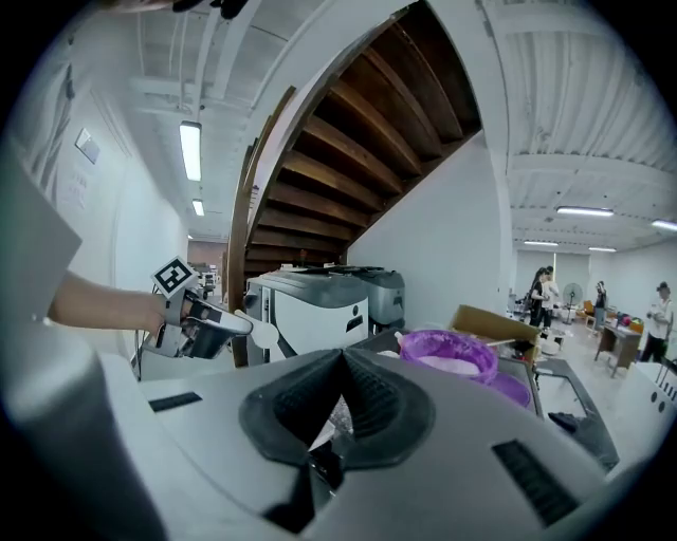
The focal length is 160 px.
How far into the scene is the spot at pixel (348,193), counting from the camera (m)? 1.34 meters
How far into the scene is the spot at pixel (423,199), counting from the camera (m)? 1.42 meters
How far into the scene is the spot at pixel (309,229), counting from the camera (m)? 1.62 meters
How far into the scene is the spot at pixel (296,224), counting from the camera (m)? 1.51 meters
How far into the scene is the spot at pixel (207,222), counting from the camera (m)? 3.93 meters
